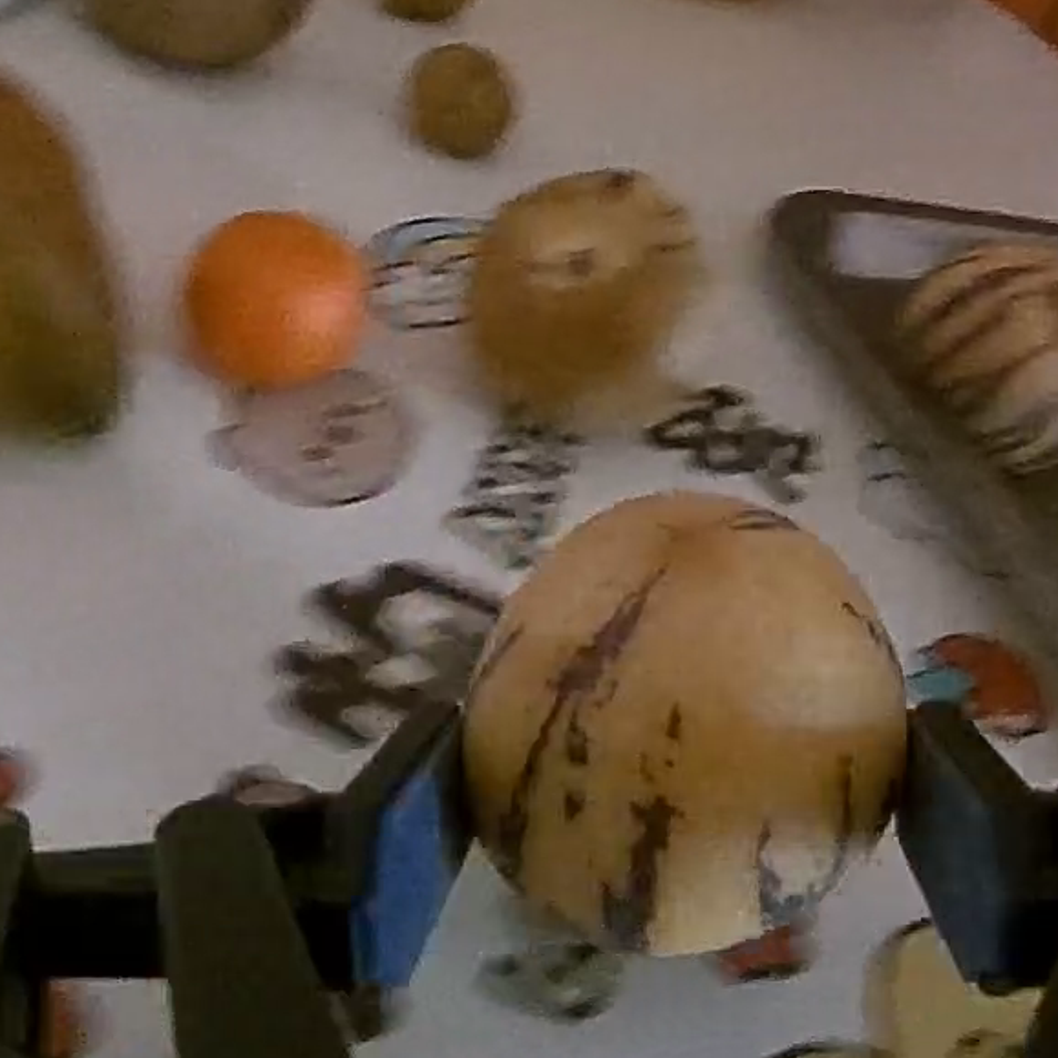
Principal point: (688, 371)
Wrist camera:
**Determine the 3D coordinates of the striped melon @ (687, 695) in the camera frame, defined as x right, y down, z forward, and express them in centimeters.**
(0.1, 2.7, 12.6)

